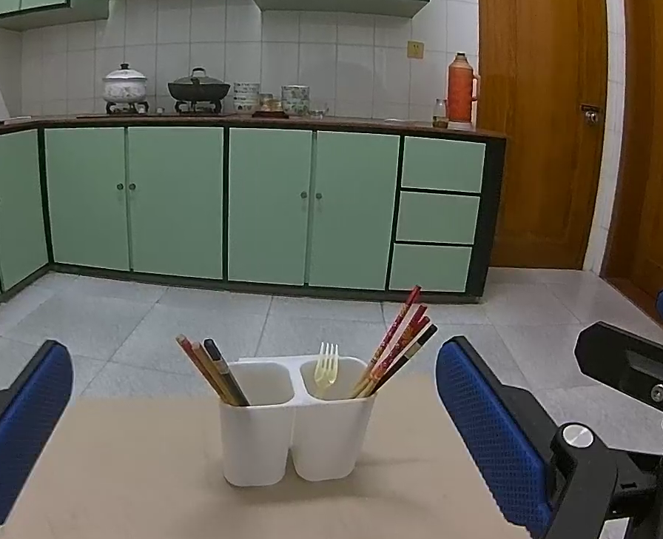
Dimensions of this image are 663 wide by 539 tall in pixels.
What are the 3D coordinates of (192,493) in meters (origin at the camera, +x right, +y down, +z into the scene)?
(-0.130, 0.232, 0.408)

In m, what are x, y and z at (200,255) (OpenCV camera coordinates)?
(-0.582, -0.057, 1.976)

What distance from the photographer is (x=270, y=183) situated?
6.087ft

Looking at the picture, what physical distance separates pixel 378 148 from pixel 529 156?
43.31 inches

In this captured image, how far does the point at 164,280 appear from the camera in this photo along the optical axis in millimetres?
2041

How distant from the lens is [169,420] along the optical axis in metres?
0.507

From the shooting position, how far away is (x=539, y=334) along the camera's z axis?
182.7 cm

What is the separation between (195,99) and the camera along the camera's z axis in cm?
194.1

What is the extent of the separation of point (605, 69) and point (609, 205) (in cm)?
80.2

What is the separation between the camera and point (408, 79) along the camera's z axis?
219.7 cm

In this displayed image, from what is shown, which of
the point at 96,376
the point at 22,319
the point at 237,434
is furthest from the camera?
the point at 22,319

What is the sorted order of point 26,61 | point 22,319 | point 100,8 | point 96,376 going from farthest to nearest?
point 26,61 > point 100,8 > point 22,319 > point 96,376

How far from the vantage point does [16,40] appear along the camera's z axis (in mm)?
1970

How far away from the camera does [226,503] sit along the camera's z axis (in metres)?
0.404

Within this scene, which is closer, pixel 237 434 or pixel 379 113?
pixel 237 434

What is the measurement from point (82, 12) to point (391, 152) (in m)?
1.761

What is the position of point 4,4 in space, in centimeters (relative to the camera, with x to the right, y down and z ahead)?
(-163.9, -133.6, 157.0)

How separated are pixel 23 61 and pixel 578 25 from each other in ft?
10.986

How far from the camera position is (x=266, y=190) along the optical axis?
6.120ft

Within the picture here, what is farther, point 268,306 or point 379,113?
point 379,113

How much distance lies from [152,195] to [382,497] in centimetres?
175.7

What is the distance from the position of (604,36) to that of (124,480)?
2.961 metres

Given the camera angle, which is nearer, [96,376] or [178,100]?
[96,376]
